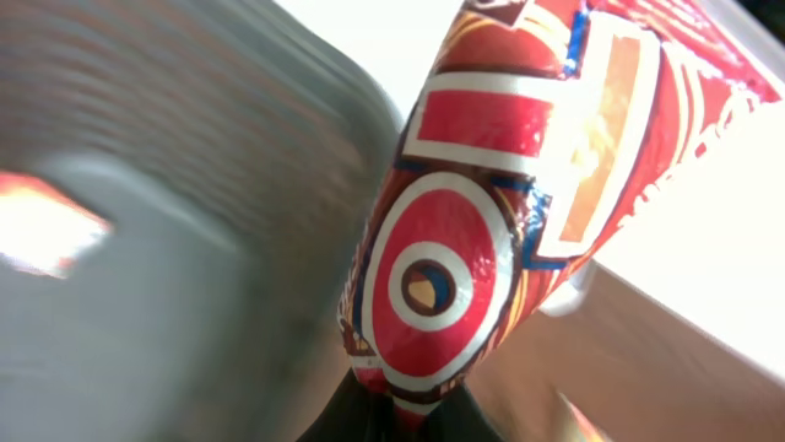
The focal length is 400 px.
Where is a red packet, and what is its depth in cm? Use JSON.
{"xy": [50, 231], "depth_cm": 33.4}
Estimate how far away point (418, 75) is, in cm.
54.7
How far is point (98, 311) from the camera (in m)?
0.332
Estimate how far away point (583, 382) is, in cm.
60.8
